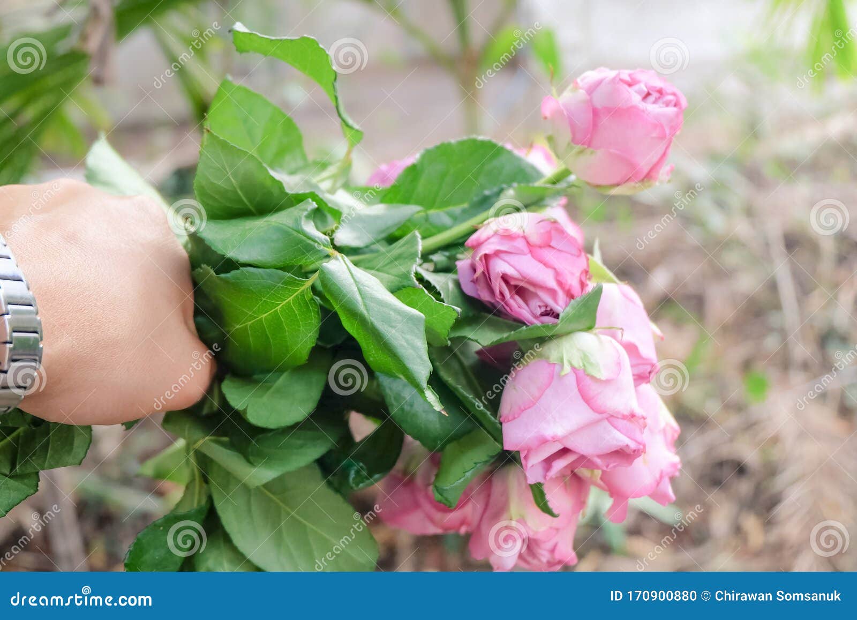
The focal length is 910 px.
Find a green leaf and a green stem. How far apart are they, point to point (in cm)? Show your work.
Green leaf: pixel (255, 443), depth ~ 31.9 cm
Green stem: pixel (482, 217), depth ~ 33.2 cm
Difference across the image ~ 11.4 cm
Depth difference = 33.2 - 31.9 = 1.3 cm
Straight-line distance = sqrt(difference across the image**2 + depth difference**2) = sqrt(11.4**2 + 1.3**2) = 11.5 cm
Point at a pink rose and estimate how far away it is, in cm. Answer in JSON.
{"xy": [573, 409], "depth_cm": 29.1}
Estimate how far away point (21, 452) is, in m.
0.309
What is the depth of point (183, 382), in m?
0.305
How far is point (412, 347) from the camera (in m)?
0.269
